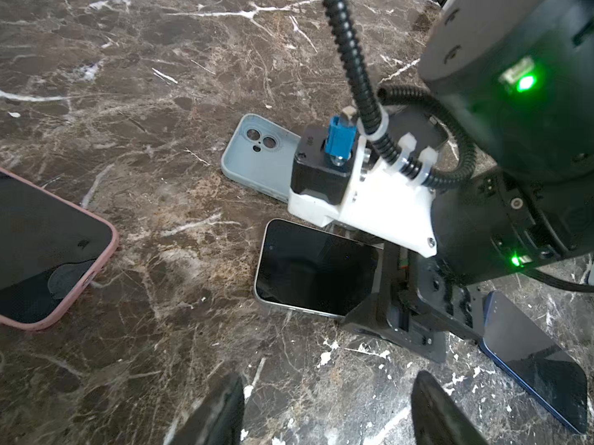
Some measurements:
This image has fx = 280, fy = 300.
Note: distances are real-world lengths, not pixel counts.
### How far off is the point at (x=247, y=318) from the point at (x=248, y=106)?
21.1 cm

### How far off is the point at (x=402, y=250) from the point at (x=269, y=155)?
17.2 cm

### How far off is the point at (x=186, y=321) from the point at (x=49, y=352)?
7.5 cm

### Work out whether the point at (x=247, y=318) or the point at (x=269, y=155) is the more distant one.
the point at (x=269, y=155)

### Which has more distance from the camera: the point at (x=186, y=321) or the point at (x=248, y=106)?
the point at (x=248, y=106)

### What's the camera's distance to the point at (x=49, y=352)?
18.4 cm

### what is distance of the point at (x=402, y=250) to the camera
17.1 cm

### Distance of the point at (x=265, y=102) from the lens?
32.6 cm

